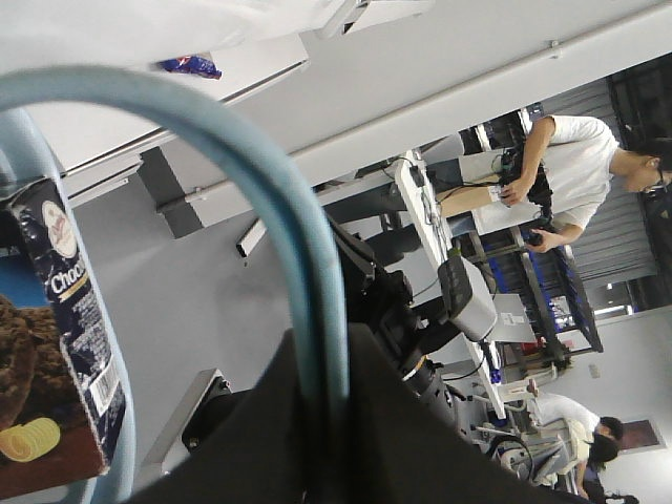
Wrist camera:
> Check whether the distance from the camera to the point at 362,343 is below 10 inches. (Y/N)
Y
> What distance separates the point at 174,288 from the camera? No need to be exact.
about 162 centimeters
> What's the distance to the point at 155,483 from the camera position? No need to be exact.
about 6 centimeters
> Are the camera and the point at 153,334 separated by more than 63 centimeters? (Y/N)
Y
